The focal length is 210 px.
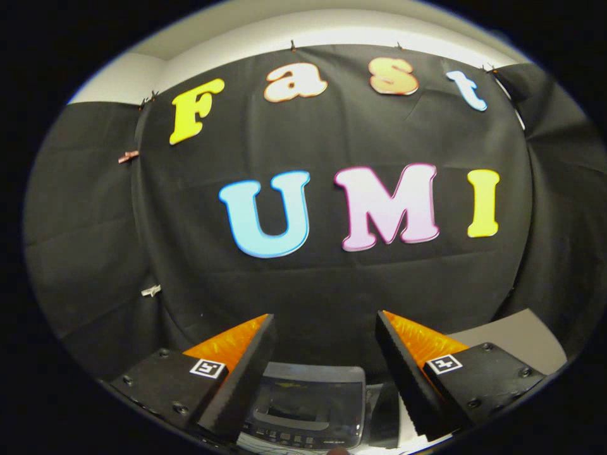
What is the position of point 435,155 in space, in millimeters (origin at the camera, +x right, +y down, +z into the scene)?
(455, -299, 579)

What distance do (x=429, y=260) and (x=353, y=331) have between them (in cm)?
43.7

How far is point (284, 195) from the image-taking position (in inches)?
26.55

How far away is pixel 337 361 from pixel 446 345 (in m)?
0.922

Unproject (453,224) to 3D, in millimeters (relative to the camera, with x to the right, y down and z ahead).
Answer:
(532, -21, 604)

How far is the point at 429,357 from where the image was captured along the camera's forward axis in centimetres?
6.7

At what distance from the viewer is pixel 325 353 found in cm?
74.4

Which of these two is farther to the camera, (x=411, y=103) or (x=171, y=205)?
(x=171, y=205)

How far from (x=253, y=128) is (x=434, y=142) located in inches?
25.35

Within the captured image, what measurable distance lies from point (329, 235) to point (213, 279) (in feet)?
1.644

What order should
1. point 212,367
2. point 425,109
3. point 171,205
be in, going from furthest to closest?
point 171,205 → point 425,109 → point 212,367

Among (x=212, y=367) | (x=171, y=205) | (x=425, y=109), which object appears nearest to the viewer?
(x=212, y=367)

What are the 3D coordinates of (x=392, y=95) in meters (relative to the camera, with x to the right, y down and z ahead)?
(0.308, -0.570, 0.559)

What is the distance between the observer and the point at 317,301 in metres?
0.714

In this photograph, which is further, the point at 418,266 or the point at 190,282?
the point at 190,282

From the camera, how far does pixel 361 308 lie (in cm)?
69.7

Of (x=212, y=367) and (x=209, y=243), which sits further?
(x=209, y=243)

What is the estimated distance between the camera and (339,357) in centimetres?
73.9

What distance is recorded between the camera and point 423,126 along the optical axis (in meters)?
0.566

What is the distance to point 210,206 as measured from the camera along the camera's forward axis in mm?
710

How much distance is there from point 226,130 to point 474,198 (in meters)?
0.971

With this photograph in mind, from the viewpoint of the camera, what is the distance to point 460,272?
2.030 feet

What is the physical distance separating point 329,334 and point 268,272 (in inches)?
15.07
